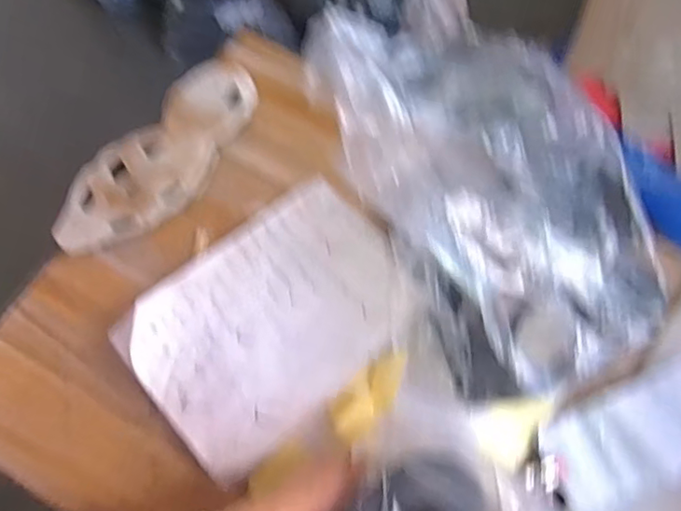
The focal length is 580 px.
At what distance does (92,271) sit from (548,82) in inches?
20.27

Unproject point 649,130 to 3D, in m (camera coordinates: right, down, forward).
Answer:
(0.574, -0.233, 1.079)

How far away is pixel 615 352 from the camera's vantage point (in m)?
0.54

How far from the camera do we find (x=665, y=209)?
3.411 ft

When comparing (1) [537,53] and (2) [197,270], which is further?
(2) [197,270]

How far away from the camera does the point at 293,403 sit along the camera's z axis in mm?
606

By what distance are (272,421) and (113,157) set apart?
0.34m

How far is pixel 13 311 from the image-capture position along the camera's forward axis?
63.1 centimetres

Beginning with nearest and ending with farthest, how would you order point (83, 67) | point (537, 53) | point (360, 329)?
1. point (537, 53)
2. point (360, 329)
3. point (83, 67)

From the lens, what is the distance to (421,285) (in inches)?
23.24

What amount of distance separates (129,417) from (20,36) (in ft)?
5.55

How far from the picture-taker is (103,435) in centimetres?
59.9

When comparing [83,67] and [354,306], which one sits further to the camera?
[83,67]

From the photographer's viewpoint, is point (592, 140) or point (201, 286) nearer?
point (592, 140)

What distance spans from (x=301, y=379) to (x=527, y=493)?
9.98 inches

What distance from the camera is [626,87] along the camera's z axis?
43.43 inches

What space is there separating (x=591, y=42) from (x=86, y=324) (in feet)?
3.50

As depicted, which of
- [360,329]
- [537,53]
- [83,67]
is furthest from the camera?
[83,67]

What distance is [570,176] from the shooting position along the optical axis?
1.880 ft

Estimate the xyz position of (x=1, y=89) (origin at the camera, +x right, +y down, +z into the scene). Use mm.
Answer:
(-1070, -525, 1835)

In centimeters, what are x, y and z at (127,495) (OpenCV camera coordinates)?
(-21.1, 23.7, 57.5)

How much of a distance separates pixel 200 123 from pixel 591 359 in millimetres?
489

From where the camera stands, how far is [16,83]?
1853 millimetres
